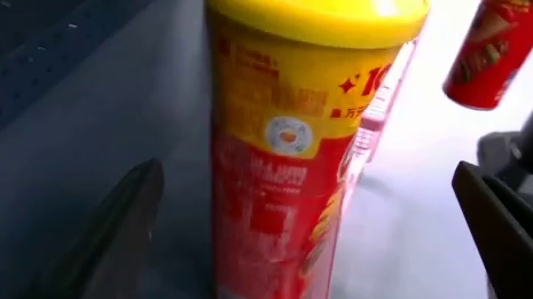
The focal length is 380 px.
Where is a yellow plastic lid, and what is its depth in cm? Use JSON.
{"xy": [341, 12], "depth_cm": 10.0}
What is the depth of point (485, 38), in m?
0.387
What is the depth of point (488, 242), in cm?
10.9
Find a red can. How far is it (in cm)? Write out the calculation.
Pixel: (510, 21)
Edges: (472, 24), (525, 56)
Size in the image = sqrt((525 - 472)^2 + (56 - 24)^2) = 62 px
Actual size ≈ 6.3 cm
Distance = focal length * actual size / size in the image = 380 * 6.3 / 62 = 38.6 cm
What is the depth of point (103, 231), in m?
0.088
